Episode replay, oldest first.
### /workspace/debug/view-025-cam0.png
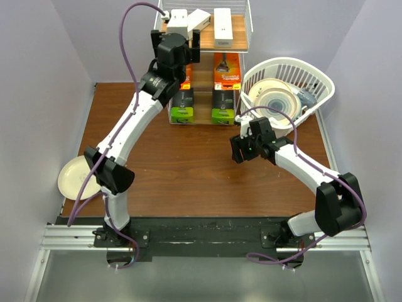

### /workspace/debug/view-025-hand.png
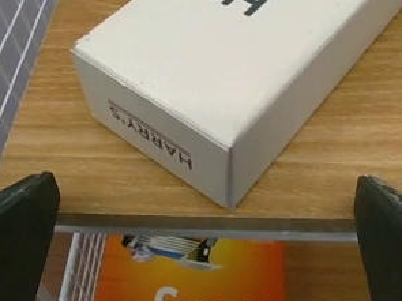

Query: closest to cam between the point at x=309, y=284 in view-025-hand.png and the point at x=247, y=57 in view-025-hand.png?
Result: the point at x=247, y=57 in view-025-hand.png
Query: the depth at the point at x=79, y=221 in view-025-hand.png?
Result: 160 millimetres
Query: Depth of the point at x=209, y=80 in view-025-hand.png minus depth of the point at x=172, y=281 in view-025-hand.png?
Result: -158 millimetres
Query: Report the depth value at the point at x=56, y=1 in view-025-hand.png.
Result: 209 millimetres
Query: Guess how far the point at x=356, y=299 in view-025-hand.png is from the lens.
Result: 302 millimetres
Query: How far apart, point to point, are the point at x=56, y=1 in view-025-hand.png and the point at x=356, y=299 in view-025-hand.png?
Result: 223 millimetres
